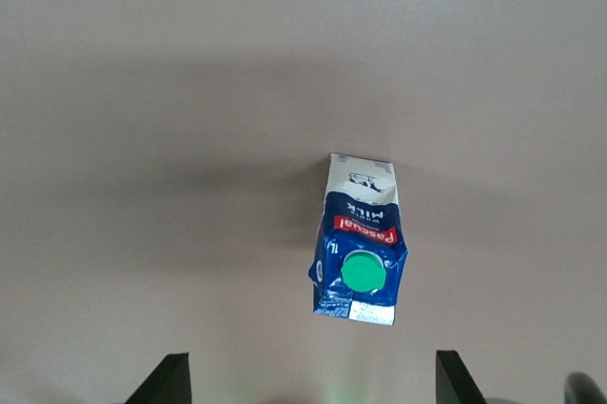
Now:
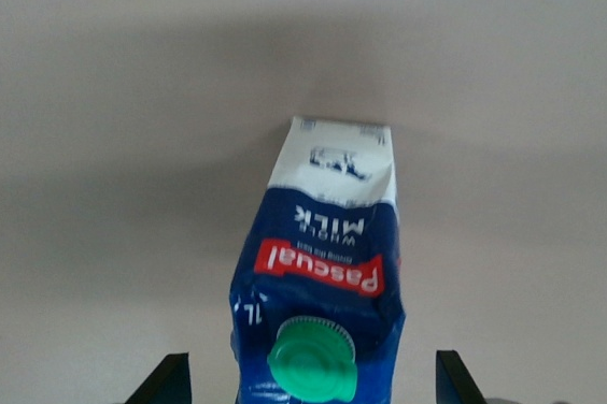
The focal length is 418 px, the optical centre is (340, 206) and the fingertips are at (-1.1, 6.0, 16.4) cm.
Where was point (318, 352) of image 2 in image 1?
[367, 265]
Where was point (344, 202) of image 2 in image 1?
[371, 202]
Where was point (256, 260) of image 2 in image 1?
[334, 223]
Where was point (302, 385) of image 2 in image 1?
[357, 282]
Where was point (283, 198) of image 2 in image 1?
[339, 197]
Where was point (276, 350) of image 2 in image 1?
[345, 265]
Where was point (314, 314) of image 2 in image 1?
[363, 250]
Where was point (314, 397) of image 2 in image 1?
[363, 288]
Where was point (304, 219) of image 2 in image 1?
[351, 208]
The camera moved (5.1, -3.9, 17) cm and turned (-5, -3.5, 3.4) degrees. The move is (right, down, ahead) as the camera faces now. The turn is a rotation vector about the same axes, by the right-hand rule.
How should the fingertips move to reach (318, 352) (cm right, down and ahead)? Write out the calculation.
Match in image 1: (367, 265)
Lens distortion: small
Without the rotation = (367, 265) rotated by (5, 3.5, -3.4) degrees = (395, 226)
Disparity in y = 226 - 352 = -126 px
Pixels from centre = 226 - 206 = 20 px
Depth = (focal length * move down - pixels from centre * move ahead) / disparity = (418 * (-3.9) - 20 * 17) / (-126) = (-1630.2 - 340) / (-126) = -1970.2 / (-126) = 15.6 cm
Right of the camera = (x - centre x) * depth / focal length = (318 - 340) * 15.6 / 418 = -0.8 cm
Down from the camera = (y - centre y) * depth / focal length = (352 - 206) * 15.6 / 418 = 5.4 cm
Offset = (right, down, depth) - fingertips = (-0.8, 5.4, 15.6) - (-1.1, 6.0, 16.4) = (0.3, -0.6, -0.8) cm
Would the fingertips close on that exact spot? yes
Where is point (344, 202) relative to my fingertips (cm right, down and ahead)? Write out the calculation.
Match in image 1: (371, 202)
Lens distortion: small
Without the rotation = (371, 202) rotated by (5, 3.5, -3.4) degrees = (396, 163)
Disparity in x = 396 - 344 = 52 px
Pixels from centre = 396 - 340 = 56 px
Depth = (focal length * move right - pixels from centre * move ahead) / disparity = (418 * 5.1 - 56 * 17) / 52 = (2131.8 - 952) / 52 = 1179.8 / 52 = 22.7 cm
Right of the camera = (x - centre x) * depth / focal length = (344 - 340) * 22.7 / 418 = 0.2 cm
Down from the camera = (y - centre y) * depth / focal length = (202 - 206) * 22.7 / 418 = -0.2 cm
Offset = (right, down, depth) - fingertips = (0.2, -0.2, 22.7) - (-1.1, 6.0, 16.4) = (1.3, -6.2, 6.3) cm
Would the fingertips close on that exact spot? no
